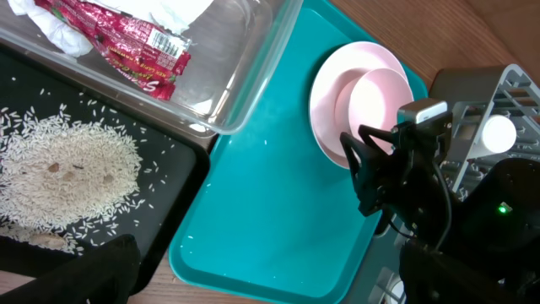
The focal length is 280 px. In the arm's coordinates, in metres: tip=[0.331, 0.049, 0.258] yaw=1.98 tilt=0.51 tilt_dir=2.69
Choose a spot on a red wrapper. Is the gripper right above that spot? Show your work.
Red wrapper: pixel (147, 54)
Spot straight below the gripper: (186, 153)
Offset right in the picture ≈ -0.039 m
Offset up in the picture ≈ 0.108 m
Picture right, in the arm's axes = (cos(yaw), sin(yaw)) = (cos(1.98), sin(1.98)) = (-0.398, 0.917)
Picture up, in the arm's axes = (-sin(yaw), cos(yaw)) = (-0.917, -0.398)
Move = offset right × picture right + offset up × picture up = -0.039 × (-0.398, 0.917) + 0.108 × (-0.917, -0.398) = (-0.084, -0.079) m
Target = tip + move = (0.331, 0.049) + (-0.084, -0.079) = (0.247, -0.030) m
Length of the move = √((-0.084)² + (-0.079)²) = 0.115 m
Lined up (within 0.02 m)? 0.115 ≥ 0.02, so no
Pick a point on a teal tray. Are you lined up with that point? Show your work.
Teal tray: pixel (271, 243)
Spot straight below the gripper: (186, 153)
Offset right in the picture ≈ 0.115 m
Offset up in the picture ≈ -0.137 m
Picture right, in the arm's axes = (cos(yaw), sin(yaw)) = (cos(1.98), sin(1.98)) = (-0.398, 0.917)
Picture up, in the arm's axes = (-sin(yaw), cos(yaw)) = (-0.917, -0.398)
Move = offset right × picture right + offset up × picture up = 0.115 × (-0.398, 0.917) + (-0.137) × (-0.917, -0.398) = (0.080, 0.160) m
Target = tip + move = (0.331, 0.049) + (0.080, 0.160) = (0.411, 0.209) m
Length of the move = √(0.080² + 0.160²) = 0.179 m
Lined up (within 0.02 m)? 0.179 ≥ 0.02, so no
